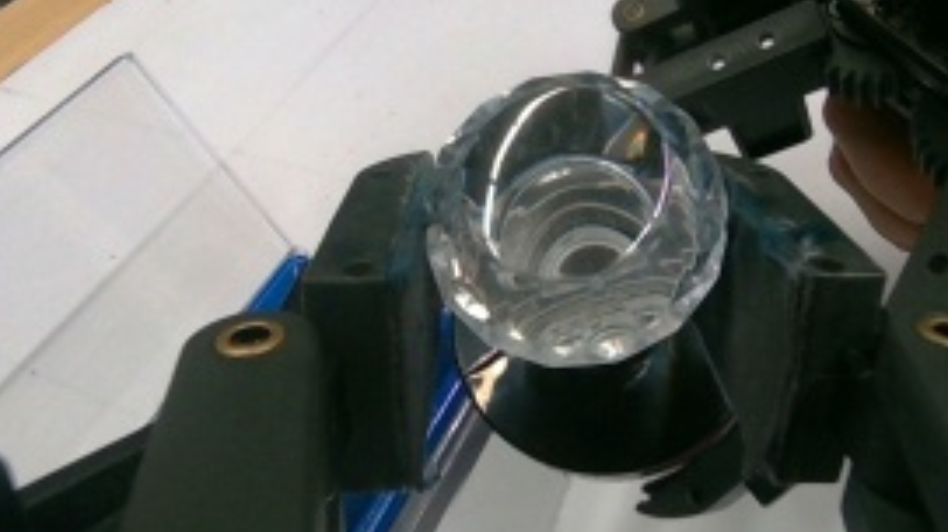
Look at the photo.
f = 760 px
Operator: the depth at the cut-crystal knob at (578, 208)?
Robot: 9.5 centimetres from the camera.
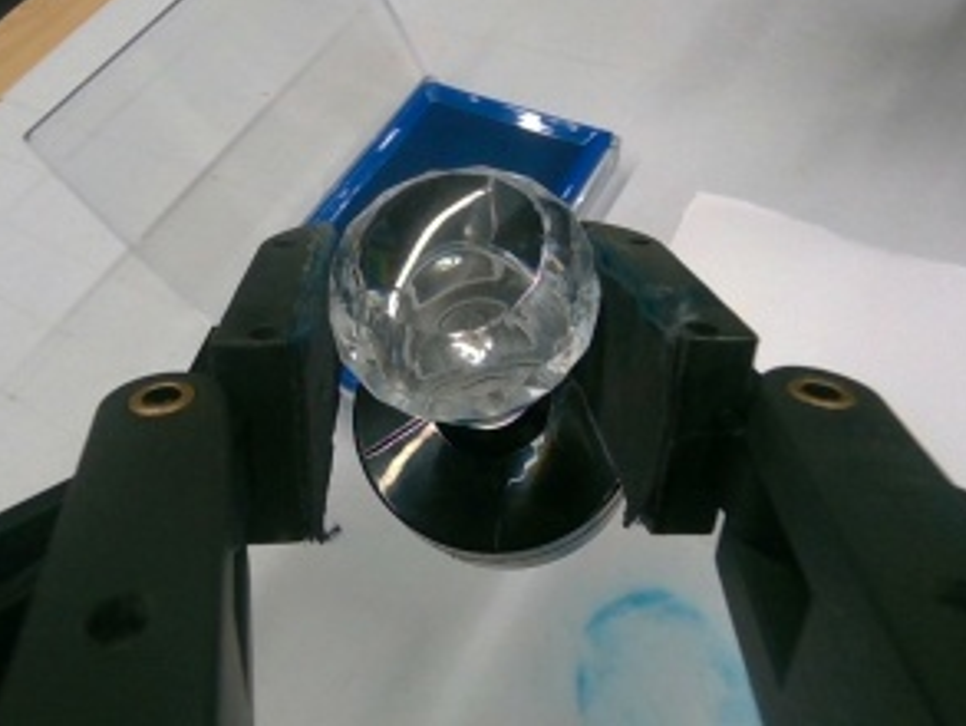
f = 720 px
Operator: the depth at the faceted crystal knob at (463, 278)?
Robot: 9.5 centimetres from the camera.
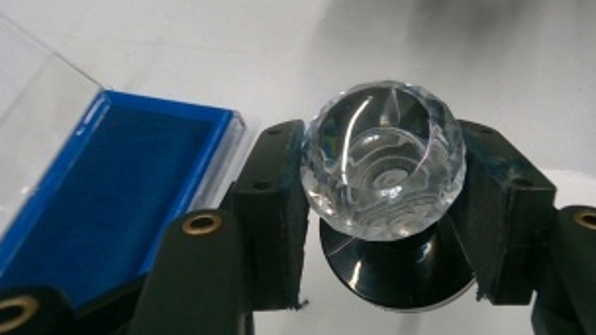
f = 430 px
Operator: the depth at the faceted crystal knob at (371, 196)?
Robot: 9.3 centimetres from the camera.
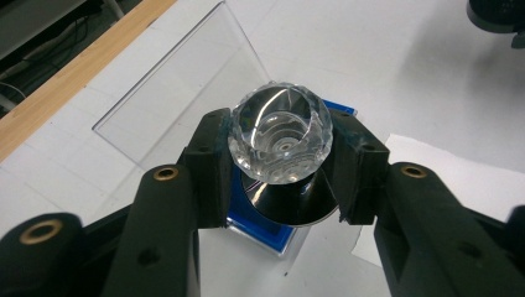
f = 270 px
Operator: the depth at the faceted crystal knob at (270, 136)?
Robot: 9.7 centimetres from the camera.
